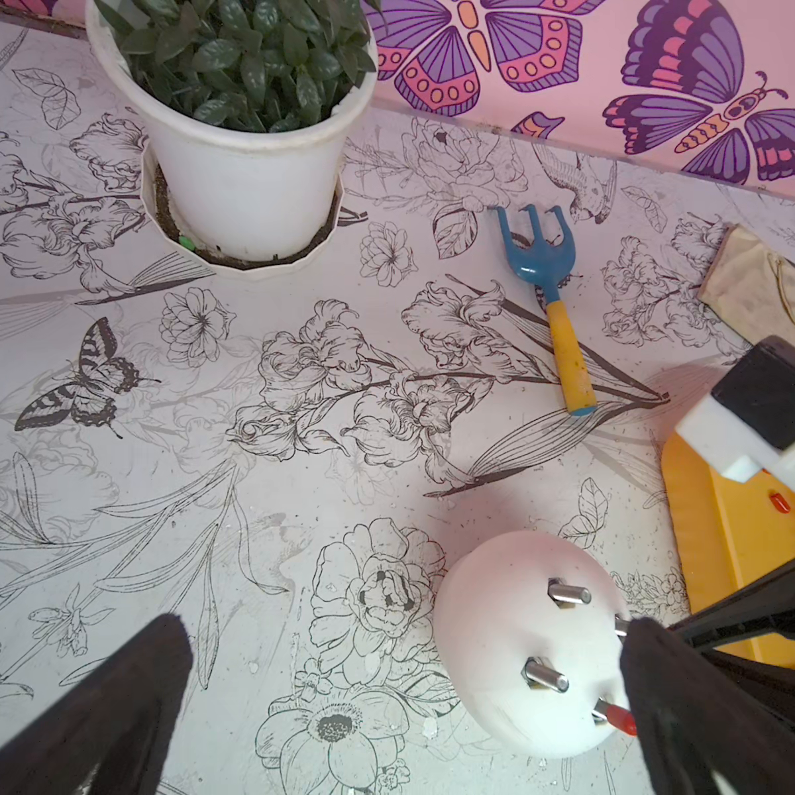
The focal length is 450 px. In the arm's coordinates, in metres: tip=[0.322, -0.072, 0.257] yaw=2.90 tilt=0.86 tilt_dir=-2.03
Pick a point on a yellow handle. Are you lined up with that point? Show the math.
Yellow handle: at (572, 371)
Where the gripper would land if it went straight down: (323, 594)
Gap right in the image ≈ 0.209 m
Gap up in the image ≈ 0.172 m
Image right, in the arm's axes = (cos(yaw), sin(yaw)) = (cos(2.90), sin(2.90)) = (-0.971, 0.239)
Image up, in the arm's axes = (-sin(yaw), cos(yaw)) = (-0.239, -0.971)
Move = gap right × image right + gap up × image up = 0.209 × (-0.971, 0.239) + 0.172 × (-0.239, -0.971) = (-0.244, -0.117) m
New position = tip + move = (0.322, -0.072) + (-0.244, -0.117) = (0.078, -0.189) m
Distance to move = √((-0.244)² + (-0.117)²) = 0.271 m
Lined up (within 0.02 m)? 0.271 ≥ 0.02, so no
